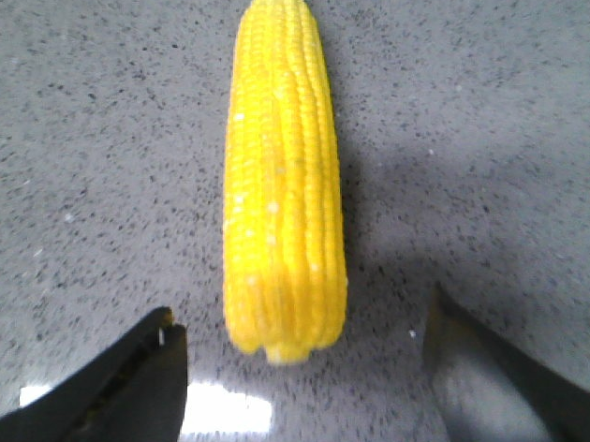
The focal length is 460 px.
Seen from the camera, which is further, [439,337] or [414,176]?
[414,176]

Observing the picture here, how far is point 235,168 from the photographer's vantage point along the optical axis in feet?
0.624

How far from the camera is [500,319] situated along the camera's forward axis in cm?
21.8

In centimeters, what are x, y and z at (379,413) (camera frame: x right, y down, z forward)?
(3.8, 8.6, 21.0)

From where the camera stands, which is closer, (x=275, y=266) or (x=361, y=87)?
(x=275, y=266)

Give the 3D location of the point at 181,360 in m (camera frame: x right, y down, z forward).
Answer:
(-0.027, 0.033, 0.112)

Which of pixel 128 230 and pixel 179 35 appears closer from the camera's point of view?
pixel 128 230

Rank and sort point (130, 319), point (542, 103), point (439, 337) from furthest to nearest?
point (542, 103), point (130, 319), point (439, 337)

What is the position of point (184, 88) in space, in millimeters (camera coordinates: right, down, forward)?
(-57, -69, 240)

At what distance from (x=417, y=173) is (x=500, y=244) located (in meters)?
0.052

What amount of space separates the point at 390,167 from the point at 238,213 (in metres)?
0.089

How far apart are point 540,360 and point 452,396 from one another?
14.2cm

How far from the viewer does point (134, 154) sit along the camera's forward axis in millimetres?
233

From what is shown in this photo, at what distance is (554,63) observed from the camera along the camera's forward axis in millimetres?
243

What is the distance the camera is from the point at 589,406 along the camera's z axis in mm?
69

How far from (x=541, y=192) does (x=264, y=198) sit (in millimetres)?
143

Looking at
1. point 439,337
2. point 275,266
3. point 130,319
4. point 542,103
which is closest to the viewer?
point 439,337

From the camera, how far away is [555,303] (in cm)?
21.9

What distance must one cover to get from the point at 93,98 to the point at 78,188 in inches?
1.89

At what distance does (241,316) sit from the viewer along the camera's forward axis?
0.582ft

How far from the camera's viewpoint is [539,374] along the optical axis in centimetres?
7.9

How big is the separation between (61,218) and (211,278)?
0.079 m

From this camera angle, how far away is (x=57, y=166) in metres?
0.231
